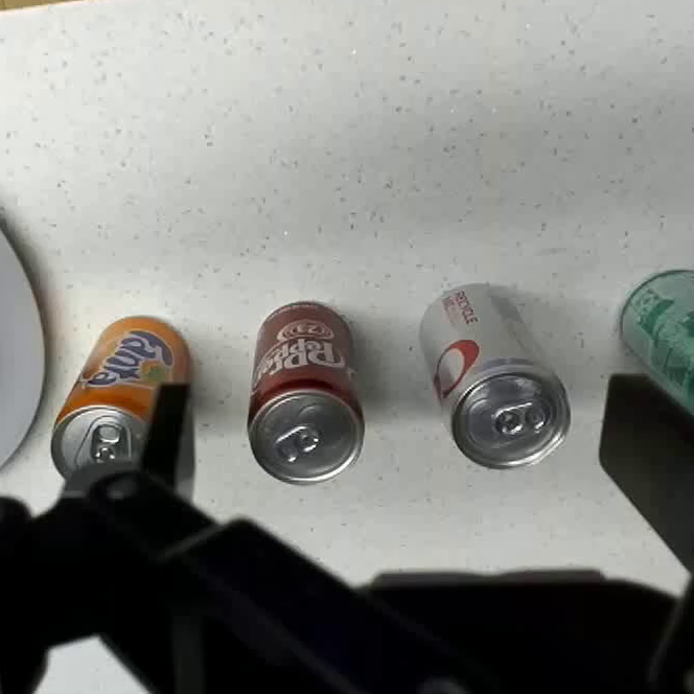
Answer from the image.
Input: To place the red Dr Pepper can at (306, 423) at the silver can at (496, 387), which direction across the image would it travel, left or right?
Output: Right.
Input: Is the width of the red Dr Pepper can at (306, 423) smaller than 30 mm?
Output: No.
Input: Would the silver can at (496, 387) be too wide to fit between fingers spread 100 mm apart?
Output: No.
